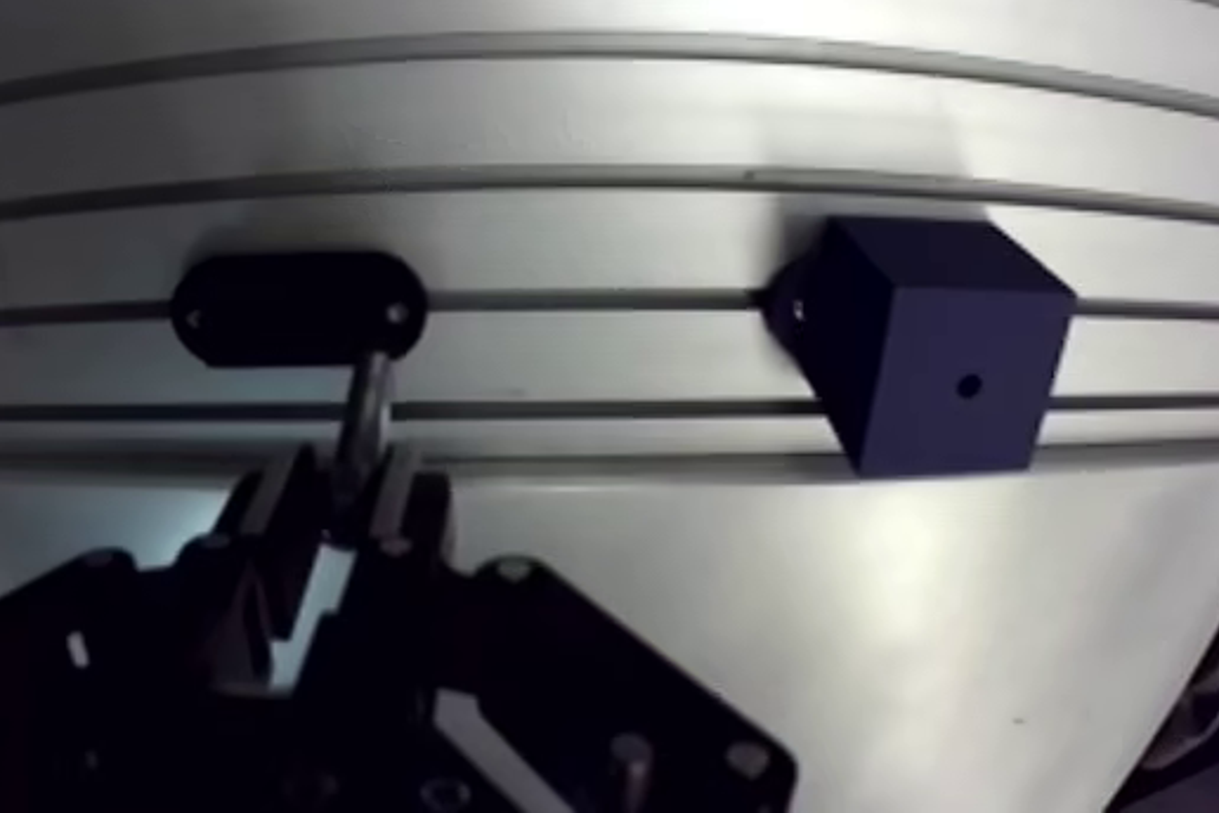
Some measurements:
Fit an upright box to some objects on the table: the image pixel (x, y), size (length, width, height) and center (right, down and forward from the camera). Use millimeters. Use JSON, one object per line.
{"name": "dark blue block", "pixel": [927, 346], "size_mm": [95, 78, 67], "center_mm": [113, -26, 328]}

